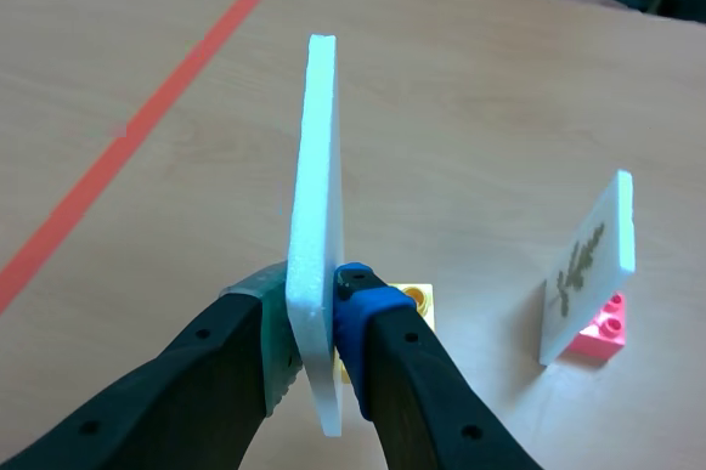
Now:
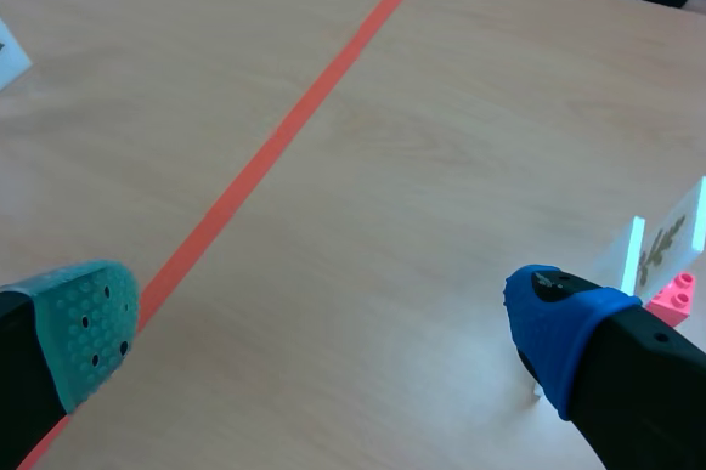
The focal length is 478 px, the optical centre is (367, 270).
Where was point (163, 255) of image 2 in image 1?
out of view
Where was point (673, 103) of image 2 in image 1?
[568, 97]
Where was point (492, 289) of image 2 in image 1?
hidden
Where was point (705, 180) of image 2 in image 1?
[621, 176]
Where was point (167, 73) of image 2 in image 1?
out of view
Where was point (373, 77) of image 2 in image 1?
[224, 88]
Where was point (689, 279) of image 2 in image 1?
[618, 301]
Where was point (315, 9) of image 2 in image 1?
[154, 15]
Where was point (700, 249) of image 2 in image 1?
[631, 265]
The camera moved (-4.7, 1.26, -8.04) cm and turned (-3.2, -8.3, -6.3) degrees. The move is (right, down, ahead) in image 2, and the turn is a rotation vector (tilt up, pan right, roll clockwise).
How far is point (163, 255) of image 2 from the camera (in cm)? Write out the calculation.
Same point in image 1: out of view, so can't triangulate
Estimated depth ≈ 36.8 cm
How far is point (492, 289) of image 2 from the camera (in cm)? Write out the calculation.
Same point in image 1: hidden, so can't triangulate
Estimated depth ≈ 34.4 cm
